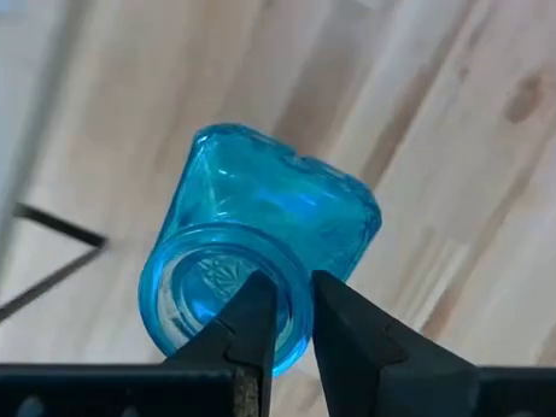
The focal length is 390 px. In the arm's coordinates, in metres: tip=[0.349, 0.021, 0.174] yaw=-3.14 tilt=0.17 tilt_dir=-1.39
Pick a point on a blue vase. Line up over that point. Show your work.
Blue vase: at (271, 215)
Spot straight below the gripper: (298, 288)
Gap right in the picture ~ -0.007 m
Gap up in the picture ~ 0.019 m
Picture right, in the arm's axes = (cos(yaw), sin(yaw)) = (cos(-3.14), sin(-3.14)) = (-1.000, -0.002)
Picture up, in the arm's axes = (-sin(yaw), cos(yaw)) = (0.002, -1.000)
Move = gap right * picture right + gap up * picture up = -0.007 * (-1.000, -0.002) + 0.019 * (0.002, -1.000) = (0.007, -0.019) m
New position = tip + move = (0.349, 0.021) + (0.007, -0.019) = (0.356, 0.002) m
Distance to move = sqrt(0.007**2 + (-0.019)**2) = 0.02025 m
Lined up before the move (within 0.02 m)? 0.02025 >= 0.02, so no
